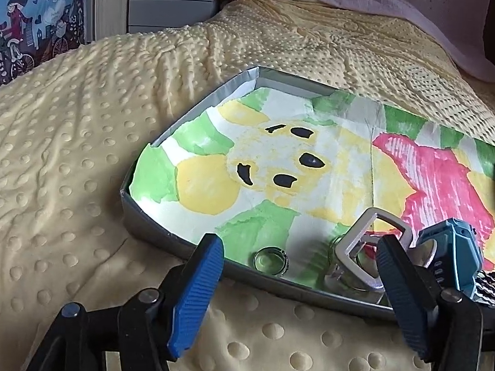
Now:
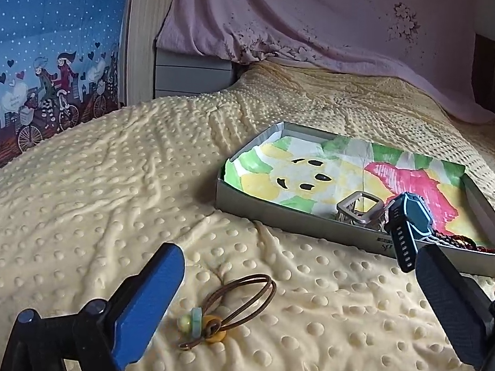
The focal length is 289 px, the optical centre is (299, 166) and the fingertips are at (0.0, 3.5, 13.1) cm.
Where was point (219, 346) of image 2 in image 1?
out of view
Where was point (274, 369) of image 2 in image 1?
out of view
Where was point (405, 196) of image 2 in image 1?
[451, 229]
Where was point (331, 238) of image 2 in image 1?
[319, 303]
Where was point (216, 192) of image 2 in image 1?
[122, 210]
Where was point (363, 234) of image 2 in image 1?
[375, 310]
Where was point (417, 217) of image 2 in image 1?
[465, 266]
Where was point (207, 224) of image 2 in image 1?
[107, 277]
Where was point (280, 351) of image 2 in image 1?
out of view
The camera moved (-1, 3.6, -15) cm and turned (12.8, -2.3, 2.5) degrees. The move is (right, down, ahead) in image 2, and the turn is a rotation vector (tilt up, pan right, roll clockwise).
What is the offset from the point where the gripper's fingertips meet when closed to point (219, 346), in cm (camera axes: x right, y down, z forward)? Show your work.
Match in image 1: out of view, so can't triangulate
Depth ≈ 14.3 cm
Right of the camera ≈ -4.8 cm
Down from the camera ≈ 10.7 cm
Offset = (right, down, depth) - fingertips = (-4.8, 10.7, 14.3) - (0.0, 3.5, 13.1) = (-4.8, 7.2, 1.2) cm
Would the fingertips close on that exact spot? no
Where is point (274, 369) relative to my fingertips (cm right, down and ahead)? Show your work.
Match in image 1: out of view, so can't triangulate
Depth ≈ 13.7 cm
Right of the camera ≈ -1.5 cm
Down from the camera ≈ 11.9 cm
Offset = (right, down, depth) - fingertips = (-1.5, 11.9, 13.7) - (0.0, 3.5, 13.1) = (-1.5, 8.4, 0.6) cm
Would the fingertips close on that exact spot? no
